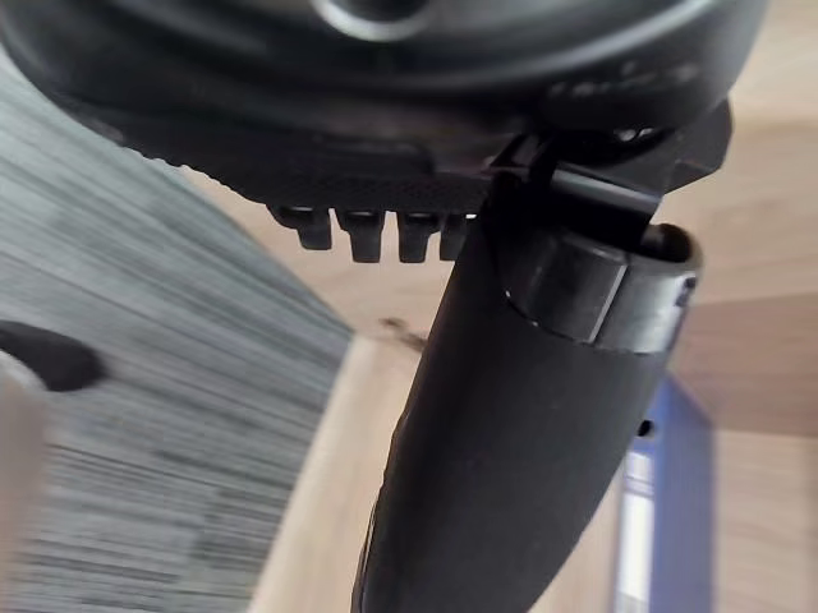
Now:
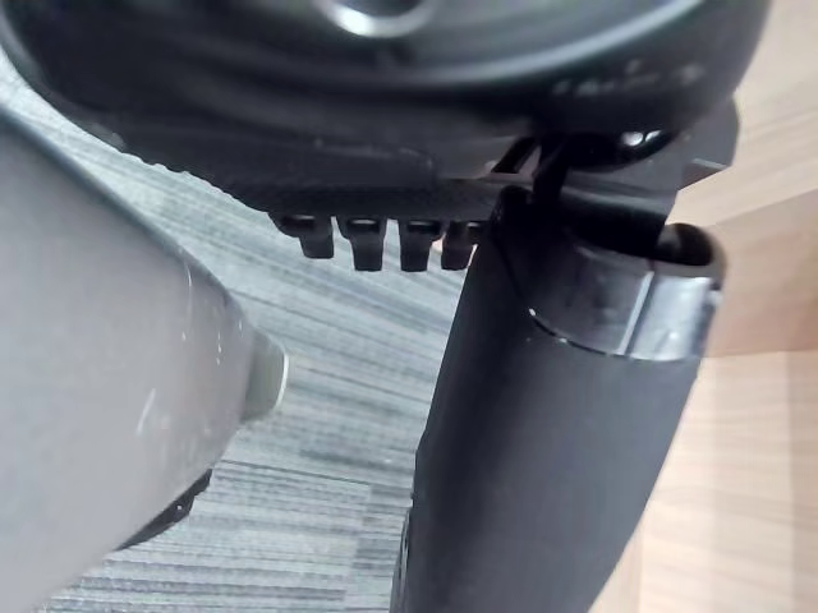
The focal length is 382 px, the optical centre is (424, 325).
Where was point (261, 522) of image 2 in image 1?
[104, 510]
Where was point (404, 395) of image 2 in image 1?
[265, 411]
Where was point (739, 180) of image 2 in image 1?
hidden
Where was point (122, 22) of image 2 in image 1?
on the gripper
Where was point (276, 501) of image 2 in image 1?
[122, 492]
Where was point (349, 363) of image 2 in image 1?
[216, 378]
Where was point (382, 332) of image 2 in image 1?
[254, 354]
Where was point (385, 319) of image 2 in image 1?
[259, 343]
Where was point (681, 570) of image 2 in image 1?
hidden
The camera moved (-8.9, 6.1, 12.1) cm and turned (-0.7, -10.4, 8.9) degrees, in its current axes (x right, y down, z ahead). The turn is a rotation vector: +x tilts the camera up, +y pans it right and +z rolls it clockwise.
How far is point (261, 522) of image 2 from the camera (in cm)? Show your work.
Same point in image 1: (104, 510)
Lens distortion: small
Corrected for the turn = (104, 510) rotated by (0.7, 10.4, -8.9) degrees = (235, 520)
Shift in x = 235 - 261 = -26 px
Pixels from centre = 235 - 424 = -189 px
Depth = (focal length · move right - pixels from centre · move ahead) / shift = (382 · (-8.9) - (-189) · 12.1) / (-26) = (-3399.8 - (-2286.9)) / (-26) = -1112.9 / (-26) = 42.8 cm
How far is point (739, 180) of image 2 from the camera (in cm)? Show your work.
Same point in image 1: hidden, so can't triangulate
Estimated depth ≈ 30.4 cm
